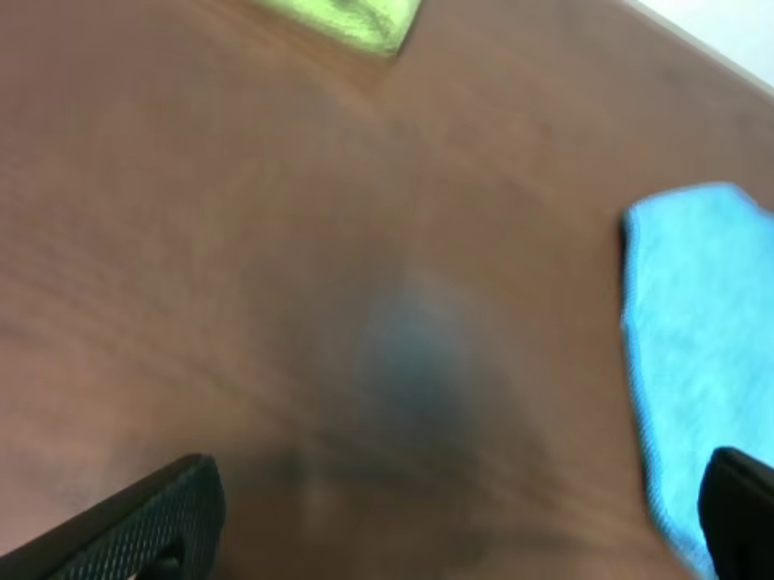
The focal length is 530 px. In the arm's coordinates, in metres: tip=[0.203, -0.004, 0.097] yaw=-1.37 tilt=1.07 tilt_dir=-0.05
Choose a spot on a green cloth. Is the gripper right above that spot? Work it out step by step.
Green cloth: at (368, 23)
Going straight down, the gripper lands at: (314, 539)
Gap right in the picture ≈ -0.014 m, ignoring height (the point only appears right of the landing spot because of the viewpoint)
Gap up in the picture ≈ 0.275 m
Picture right, in the arm's axes = (cos(yaw), sin(yaw)) = (cos(-1.37), sin(-1.37)) = (0.199, -0.980)
Picture up, in the arm's axes = (-sin(yaw), cos(yaw)) = (0.980, 0.199)
Move = gap right × picture right + gap up × picture up = -0.014 × (0.199, -0.980) + 0.275 × (0.980, 0.199) = (0.267, 0.068) m
Target = tip + move = (0.203, -0.004) + (0.267, 0.068) = (0.470, 0.064) m
Length of the move = √(0.267² + 0.068²) = 0.276 m
Lined up (within 0.02 m)? 0.276 ≥ 0.02, so no
